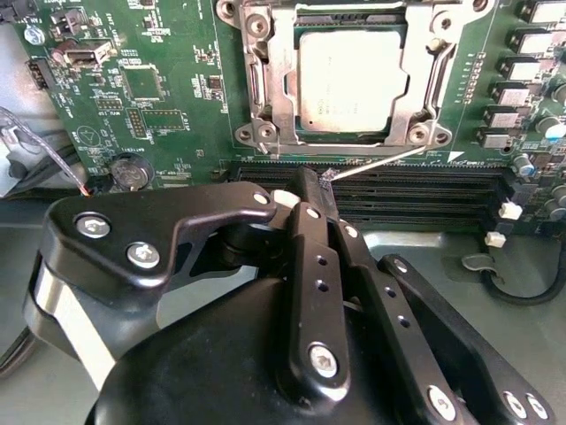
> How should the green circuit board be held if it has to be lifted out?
By its edges, guarding against static
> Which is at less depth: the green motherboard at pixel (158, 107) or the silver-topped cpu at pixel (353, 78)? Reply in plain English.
When the green motherboard at pixel (158, 107) and the silver-topped cpu at pixel (353, 78) are compared by distance to the camera, the closer is the silver-topped cpu.
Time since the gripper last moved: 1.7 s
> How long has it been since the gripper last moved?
1.7 s
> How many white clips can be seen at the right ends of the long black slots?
There are two white clips.
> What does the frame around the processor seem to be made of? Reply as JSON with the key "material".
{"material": "metal"}
